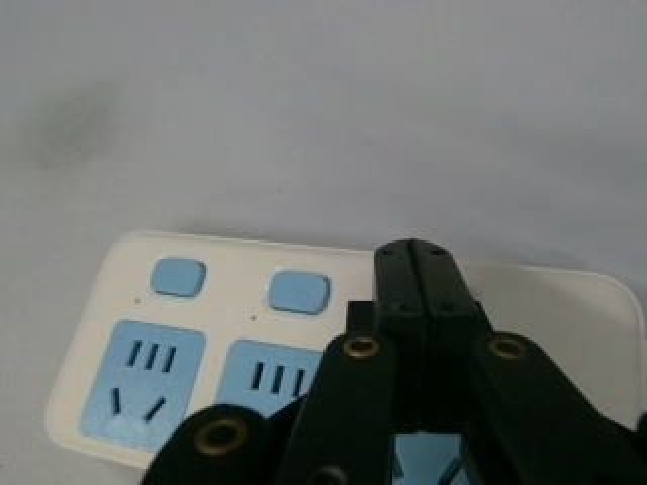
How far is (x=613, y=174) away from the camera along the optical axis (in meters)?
0.14

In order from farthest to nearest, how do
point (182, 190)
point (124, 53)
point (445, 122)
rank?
point (124, 53)
point (182, 190)
point (445, 122)

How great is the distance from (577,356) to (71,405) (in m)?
0.14

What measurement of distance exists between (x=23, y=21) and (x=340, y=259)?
0.916ft

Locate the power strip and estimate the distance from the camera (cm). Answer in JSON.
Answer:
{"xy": [189, 334], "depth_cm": 13.6}

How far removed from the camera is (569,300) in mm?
110

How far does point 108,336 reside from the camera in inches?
5.71

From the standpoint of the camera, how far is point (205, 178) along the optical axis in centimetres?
19.5

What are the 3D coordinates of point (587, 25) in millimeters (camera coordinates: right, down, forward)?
(107, -88, 167)

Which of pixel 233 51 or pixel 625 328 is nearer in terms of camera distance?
pixel 625 328

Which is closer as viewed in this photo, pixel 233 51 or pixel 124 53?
pixel 233 51

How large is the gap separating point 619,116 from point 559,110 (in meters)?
0.02

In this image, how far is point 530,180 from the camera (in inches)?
5.91

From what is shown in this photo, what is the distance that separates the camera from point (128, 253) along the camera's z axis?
15.6 cm

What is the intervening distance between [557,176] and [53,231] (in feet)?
0.70

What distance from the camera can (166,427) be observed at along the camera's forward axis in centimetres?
12.7

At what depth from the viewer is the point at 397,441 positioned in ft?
0.31

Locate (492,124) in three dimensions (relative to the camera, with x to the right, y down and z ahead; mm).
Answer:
(65, -45, 163)

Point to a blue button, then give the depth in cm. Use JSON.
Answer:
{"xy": [298, 292], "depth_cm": 13.0}
